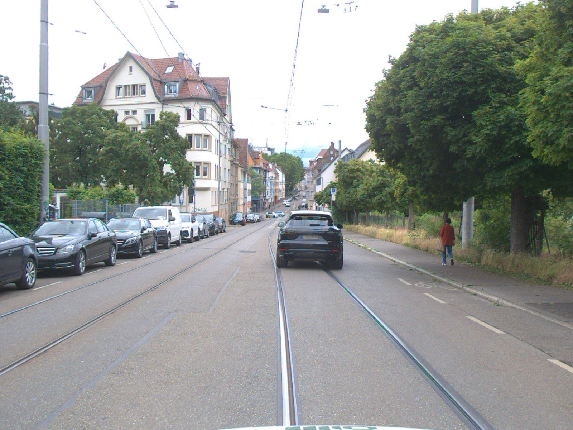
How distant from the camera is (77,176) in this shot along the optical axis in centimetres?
5633

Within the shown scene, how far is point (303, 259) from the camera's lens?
16234 millimetres

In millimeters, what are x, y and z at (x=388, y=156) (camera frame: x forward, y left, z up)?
(18899, -3337, 1841)

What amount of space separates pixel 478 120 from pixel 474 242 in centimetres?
924

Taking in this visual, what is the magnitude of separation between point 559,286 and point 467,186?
4.20m

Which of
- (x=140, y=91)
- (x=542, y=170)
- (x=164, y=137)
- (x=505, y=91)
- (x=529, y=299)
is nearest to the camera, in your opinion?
(x=529, y=299)

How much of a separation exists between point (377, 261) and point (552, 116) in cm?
1278

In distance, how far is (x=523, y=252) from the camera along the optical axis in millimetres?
17161

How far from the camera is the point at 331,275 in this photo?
50.1ft

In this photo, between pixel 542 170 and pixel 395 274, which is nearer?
pixel 542 170

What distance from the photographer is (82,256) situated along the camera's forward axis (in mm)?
15114

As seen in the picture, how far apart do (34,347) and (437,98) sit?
36.7ft

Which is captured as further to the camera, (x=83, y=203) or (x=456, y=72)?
(x=83, y=203)

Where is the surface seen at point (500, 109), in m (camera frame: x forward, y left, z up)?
(13.54, -5.05, 2.38)

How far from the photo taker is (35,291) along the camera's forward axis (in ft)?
39.6

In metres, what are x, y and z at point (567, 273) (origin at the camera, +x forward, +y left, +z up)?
(13.87, -6.81, -1.36)

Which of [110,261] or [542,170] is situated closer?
[542,170]

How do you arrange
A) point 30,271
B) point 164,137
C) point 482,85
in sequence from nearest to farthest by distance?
point 30,271 < point 482,85 < point 164,137

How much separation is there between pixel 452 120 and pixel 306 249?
510 cm

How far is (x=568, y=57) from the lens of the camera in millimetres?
9240

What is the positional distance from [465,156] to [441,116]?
124cm

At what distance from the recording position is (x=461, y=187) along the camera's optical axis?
17138mm

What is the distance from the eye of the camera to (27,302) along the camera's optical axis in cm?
1029
